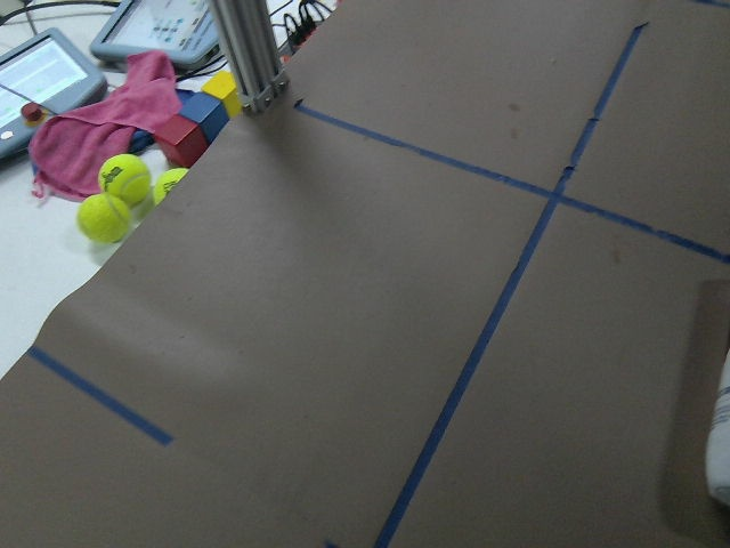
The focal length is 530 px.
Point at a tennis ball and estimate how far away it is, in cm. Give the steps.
Position in the image: (103, 216)
Endpoints: (103, 193), (103, 242)
Span in the image = 242 - 193 = 49 px
Real span ≈ 6.5 cm
Depth = focal length · real span / span in the image = 530 · 6.5 / 49 = 70.3 cm
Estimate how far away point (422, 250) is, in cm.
55.1
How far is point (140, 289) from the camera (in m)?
0.559
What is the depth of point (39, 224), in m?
0.760
